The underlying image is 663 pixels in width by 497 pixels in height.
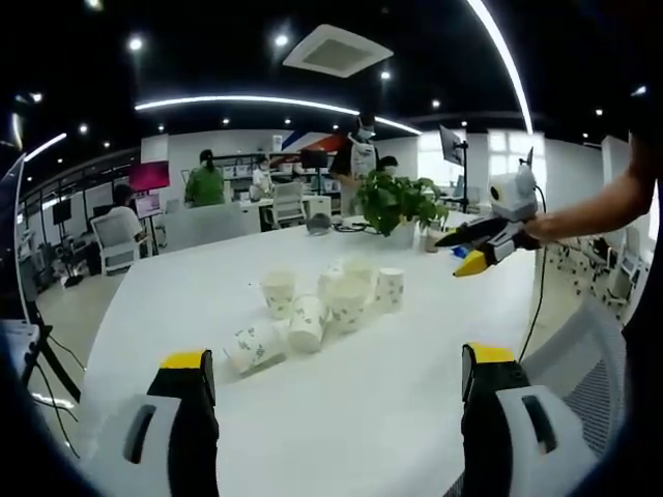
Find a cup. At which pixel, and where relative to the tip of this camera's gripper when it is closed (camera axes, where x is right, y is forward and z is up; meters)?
[347, 299], offset (0.021, 0.237, -0.035)

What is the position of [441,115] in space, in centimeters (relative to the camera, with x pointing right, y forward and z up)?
(264.4, 429.5, 336.1)

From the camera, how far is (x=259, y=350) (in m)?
0.281

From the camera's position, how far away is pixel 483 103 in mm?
3090

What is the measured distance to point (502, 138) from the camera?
368.1 cm

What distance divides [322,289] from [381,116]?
18.470 feet

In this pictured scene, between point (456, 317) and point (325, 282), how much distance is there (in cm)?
31.3

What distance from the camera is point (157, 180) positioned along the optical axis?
2.017 meters

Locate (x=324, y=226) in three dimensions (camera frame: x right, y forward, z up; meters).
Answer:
(-0.060, 1.082, 0.112)

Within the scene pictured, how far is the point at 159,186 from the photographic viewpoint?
6.705 ft

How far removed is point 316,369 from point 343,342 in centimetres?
7.8

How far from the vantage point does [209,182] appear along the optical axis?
6.642 feet

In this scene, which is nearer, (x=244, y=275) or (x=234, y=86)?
(x=244, y=275)

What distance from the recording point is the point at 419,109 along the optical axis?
4.207 metres

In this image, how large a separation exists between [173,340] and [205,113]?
5.267m

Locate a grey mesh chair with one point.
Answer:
(580, 383)

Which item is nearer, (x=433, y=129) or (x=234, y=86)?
(x=234, y=86)

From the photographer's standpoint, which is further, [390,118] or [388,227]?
[390,118]

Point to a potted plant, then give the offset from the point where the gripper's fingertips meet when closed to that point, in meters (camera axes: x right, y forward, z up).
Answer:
(399,202), offset (0.230, 0.639, 0.220)

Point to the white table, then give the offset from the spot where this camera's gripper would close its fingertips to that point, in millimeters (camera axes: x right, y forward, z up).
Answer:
[208,280], offset (-397, 470, -47)

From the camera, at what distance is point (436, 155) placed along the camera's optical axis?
5115mm
